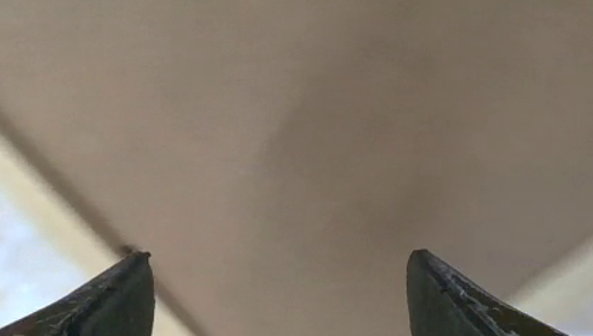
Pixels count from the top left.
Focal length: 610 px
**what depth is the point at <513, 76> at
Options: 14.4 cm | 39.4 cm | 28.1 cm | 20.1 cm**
20.1 cm

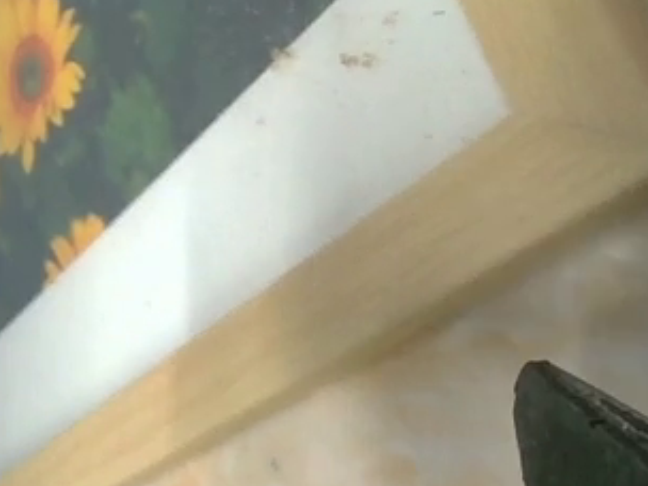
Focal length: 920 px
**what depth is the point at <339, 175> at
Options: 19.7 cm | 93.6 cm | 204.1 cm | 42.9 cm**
19.7 cm

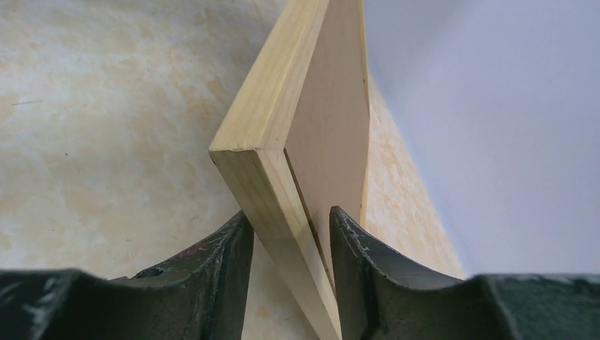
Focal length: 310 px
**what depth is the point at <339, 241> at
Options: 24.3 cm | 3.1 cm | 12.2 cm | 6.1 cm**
12.2 cm

